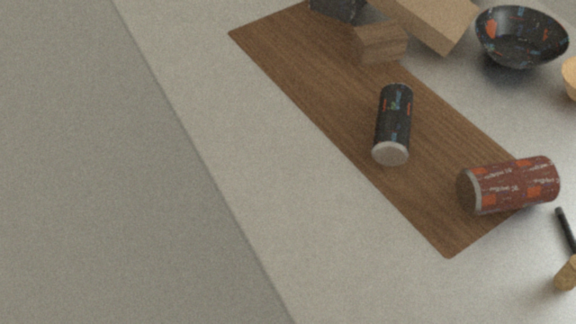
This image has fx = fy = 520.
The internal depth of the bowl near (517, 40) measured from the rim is 4cm.
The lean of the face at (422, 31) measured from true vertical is 0°.
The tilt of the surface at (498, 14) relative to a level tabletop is 55°.
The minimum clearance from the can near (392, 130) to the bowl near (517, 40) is 17cm.
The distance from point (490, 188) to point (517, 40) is 41cm.
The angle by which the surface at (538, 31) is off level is 49°.
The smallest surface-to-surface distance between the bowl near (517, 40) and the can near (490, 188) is 21cm.
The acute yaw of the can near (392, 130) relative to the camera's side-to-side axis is 78°.
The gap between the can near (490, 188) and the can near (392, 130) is 7cm.
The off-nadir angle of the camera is 39°.
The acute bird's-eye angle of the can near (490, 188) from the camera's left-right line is 12°.
